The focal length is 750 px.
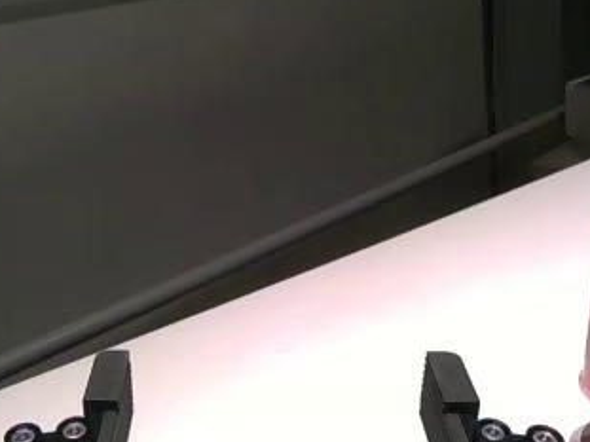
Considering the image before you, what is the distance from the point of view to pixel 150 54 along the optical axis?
0.984m

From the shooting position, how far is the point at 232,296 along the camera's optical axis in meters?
1.152

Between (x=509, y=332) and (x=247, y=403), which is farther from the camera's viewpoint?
(x=509, y=332)

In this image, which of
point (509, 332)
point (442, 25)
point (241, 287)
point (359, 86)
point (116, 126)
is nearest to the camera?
point (509, 332)

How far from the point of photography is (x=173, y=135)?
1.038 m

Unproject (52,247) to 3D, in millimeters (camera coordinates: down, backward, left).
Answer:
(34, -940, 313)

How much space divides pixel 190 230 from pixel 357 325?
0.632 m

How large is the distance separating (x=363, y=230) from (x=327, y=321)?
84.4 centimetres

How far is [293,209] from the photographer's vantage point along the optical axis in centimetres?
124.2

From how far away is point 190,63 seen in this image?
1.034 metres

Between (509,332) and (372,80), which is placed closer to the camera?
(509,332)

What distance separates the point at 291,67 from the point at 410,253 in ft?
2.094

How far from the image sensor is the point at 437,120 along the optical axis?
145.8cm

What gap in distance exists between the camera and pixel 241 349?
0.481m

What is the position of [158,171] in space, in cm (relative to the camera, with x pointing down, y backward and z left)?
(-7.0, -103.3, 19.3)

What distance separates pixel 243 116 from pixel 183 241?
0.691 ft

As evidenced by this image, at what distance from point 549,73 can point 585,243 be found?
4.015ft

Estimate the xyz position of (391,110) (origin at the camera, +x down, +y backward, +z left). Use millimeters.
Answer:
(-201, -1362, -174)

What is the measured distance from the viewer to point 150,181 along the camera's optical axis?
1.028 m

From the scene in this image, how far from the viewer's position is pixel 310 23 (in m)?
1.179

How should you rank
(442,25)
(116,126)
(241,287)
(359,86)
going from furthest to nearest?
(442,25) → (359,86) → (241,287) → (116,126)

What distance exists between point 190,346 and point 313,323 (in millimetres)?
84

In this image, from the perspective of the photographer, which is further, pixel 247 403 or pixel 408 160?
pixel 408 160
